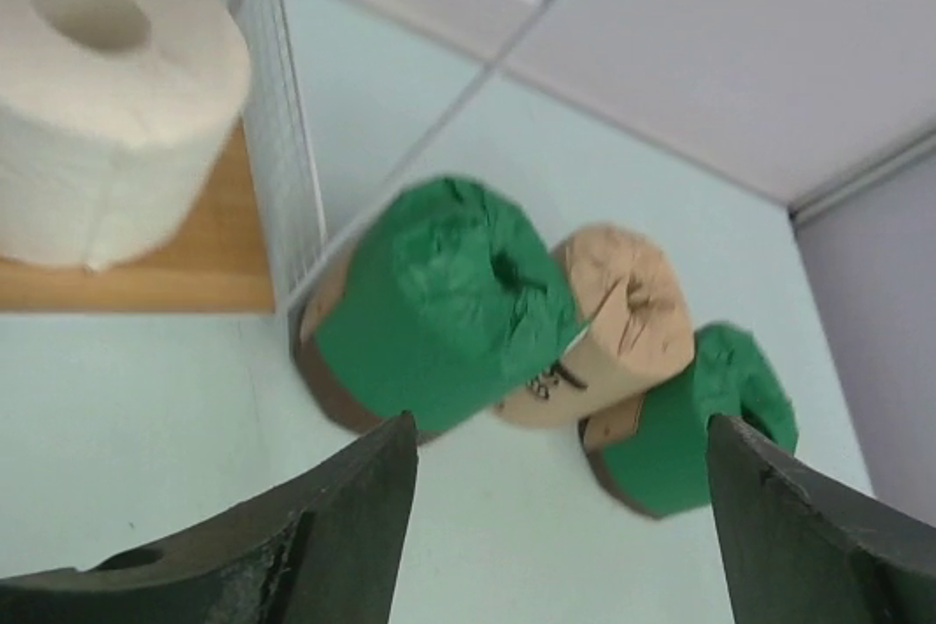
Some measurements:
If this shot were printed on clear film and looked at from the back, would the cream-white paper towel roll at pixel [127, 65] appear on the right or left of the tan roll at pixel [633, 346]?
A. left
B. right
B.
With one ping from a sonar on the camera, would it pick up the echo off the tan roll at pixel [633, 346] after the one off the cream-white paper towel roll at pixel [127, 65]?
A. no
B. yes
B.
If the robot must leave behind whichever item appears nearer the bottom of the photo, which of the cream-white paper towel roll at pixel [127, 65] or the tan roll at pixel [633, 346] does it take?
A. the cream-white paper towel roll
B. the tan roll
A.
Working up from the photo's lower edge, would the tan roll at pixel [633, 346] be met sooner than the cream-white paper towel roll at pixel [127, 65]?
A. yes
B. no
A.
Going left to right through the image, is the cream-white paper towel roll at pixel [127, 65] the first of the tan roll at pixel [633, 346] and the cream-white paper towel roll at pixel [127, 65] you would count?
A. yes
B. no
A.
